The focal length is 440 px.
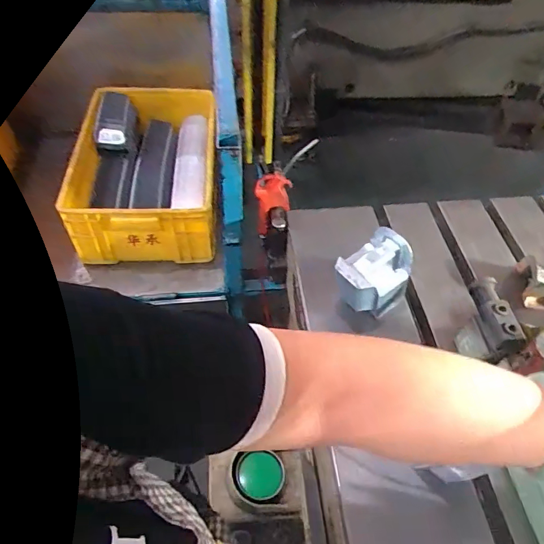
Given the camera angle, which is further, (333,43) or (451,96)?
(451,96)

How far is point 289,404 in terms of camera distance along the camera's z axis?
0.277 meters

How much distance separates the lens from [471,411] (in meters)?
0.292

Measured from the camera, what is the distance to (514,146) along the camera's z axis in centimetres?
219.8

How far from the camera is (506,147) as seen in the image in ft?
7.239

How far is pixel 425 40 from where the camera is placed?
191.2 cm

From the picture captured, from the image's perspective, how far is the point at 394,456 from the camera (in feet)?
1.028

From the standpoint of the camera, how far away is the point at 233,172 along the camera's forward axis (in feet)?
2.386

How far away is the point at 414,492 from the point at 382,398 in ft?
1.047

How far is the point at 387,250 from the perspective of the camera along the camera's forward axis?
0.623m

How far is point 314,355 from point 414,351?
0.070 metres

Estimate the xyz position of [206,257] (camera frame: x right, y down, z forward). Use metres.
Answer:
(-0.146, -0.033, 0.985)

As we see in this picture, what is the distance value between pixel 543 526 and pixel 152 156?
1038 millimetres

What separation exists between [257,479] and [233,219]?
440mm

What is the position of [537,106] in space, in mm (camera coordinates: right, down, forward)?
(1234, -772, 2060)

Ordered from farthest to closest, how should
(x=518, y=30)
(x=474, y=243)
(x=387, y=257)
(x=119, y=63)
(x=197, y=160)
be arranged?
(x=518, y=30) > (x=119, y=63) > (x=197, y=160) > (x=474, y=243) > (x=387, y=257)

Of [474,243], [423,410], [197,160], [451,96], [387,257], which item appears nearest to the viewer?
[423,410]

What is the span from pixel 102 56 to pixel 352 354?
4.184 ft

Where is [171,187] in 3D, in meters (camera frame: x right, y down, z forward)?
(-0.266, -0.223, 1.170)

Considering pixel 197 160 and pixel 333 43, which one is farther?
pixel 333 43

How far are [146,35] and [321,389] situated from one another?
1.131m

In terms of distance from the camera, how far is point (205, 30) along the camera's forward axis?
3.450 feet

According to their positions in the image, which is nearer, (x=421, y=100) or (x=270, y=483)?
(x=270, y=483)
